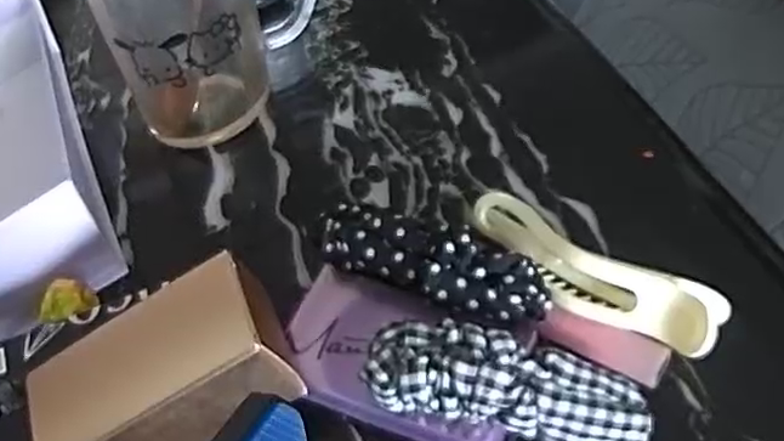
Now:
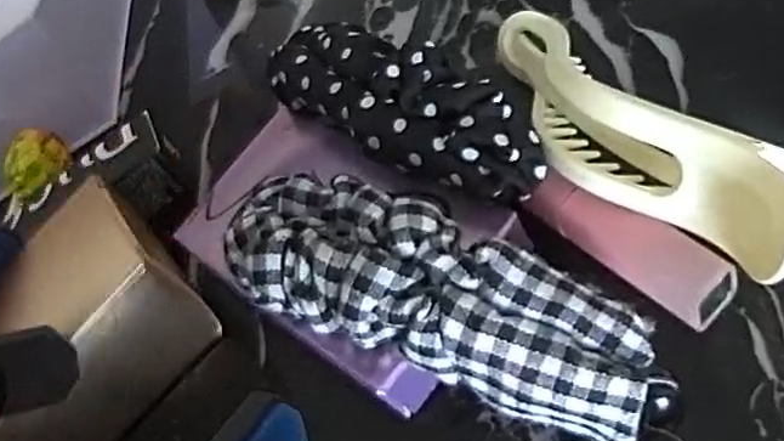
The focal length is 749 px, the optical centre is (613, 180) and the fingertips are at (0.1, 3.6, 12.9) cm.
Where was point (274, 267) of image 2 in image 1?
[422, 381]
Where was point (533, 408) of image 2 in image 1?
out of view
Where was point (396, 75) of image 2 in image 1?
[452, 250]
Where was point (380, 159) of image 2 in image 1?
[440, 303]
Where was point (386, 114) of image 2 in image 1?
[449, 276]
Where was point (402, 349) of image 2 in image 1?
[504, 419]
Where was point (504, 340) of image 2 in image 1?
[573, 403]
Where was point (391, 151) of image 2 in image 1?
[455, 299]
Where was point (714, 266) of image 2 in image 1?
[659, 351]
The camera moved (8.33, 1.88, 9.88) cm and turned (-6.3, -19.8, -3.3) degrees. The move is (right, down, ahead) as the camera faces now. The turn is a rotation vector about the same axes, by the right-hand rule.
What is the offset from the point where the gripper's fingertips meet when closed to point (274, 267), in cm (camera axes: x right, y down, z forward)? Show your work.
Match in image 1: (422, 381)
Lens distortion: noticeable, but triangulation still works here
With the camera's turn undone = (422, 381) rotated by (6.3, 19.8, 3.3) degrees = (678, 286)
Disparity in x = 678 − 274 = 404 px
Pixels from centre = 678 − 613 = 65 px
Depth = (focal length × move right − pixels from centre × move ahead) ÷ disparity = (749 × 8.33 − 65 × 9.88) ÷ 404 = (6239.17 − 642.2) ÷ 404 = 5596.97 ÷ 404 = 13.9 cm
Right of the camera ≈ -6.8 cm
Down from the camera ≈ 1.8 cm
Offset = (right, down, depth) − fingertips = (-6.8, 1.8, 13.9) − (0.1, 3.6, 12.9) = (-6.9, -1.8, 1.0) cm
Is that point where the fingertips would close? no
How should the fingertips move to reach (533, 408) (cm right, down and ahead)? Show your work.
Match in image 1: out of view, so can't triangulate
Depth by eye ≈ 13.3 cm
Right of the camera ≈ -1.5 cm
Down from the camera ≈ 4.2 cm
Offset = (right, down, depth) − fingertips = (-1.5, 4.2, 13.3) − (0.1, 3.6, 12.9) = (-1.6, 0.6, 0.4) cm
Is that point where the fingertips would close? yes
